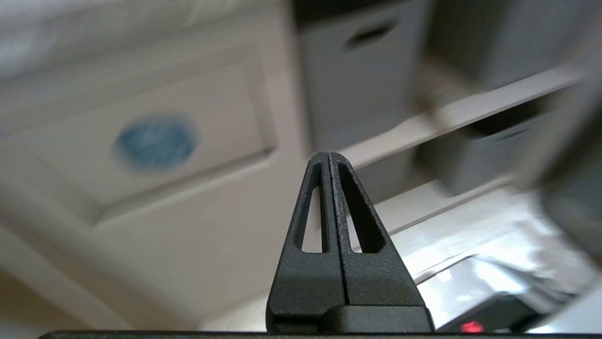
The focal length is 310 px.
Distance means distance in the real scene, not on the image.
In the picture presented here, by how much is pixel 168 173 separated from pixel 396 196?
0.783m

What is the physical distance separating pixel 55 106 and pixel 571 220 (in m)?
1.214

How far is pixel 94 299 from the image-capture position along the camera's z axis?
0.528m

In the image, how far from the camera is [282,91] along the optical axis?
429mm

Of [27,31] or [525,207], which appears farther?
[525,207]

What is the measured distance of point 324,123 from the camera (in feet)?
1.954

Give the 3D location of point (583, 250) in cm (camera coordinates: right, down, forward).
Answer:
(82.5, 22.4, 89.0)

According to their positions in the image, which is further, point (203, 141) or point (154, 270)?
point (154, 270)

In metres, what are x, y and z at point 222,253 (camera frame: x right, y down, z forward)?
(-0.176, 0.176, 0.678)

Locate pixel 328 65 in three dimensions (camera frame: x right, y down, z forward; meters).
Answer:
(0.043, -0.175, 0.494)

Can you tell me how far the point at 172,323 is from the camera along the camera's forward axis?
0.743 metres

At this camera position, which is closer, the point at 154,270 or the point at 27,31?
the point at 27,31

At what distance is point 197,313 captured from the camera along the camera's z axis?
0.862m

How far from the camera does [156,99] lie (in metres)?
0.367

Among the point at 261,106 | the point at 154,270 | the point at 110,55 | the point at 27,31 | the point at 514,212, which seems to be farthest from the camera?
the point at 514,212

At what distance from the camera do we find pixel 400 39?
1.690ft

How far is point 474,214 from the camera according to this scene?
1.014m

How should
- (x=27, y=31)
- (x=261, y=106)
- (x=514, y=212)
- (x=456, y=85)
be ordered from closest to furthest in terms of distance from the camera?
1. (x=27, y=31)
2. (x=261, y=106)
3. (x=456, y=85)
4. (x=514, y=212)

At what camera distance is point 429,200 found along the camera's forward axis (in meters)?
1.024

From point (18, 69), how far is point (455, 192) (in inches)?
42.26

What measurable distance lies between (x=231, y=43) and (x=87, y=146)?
0.220 metres

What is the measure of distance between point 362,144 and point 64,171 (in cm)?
52.8

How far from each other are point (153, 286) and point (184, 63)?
1.706ft
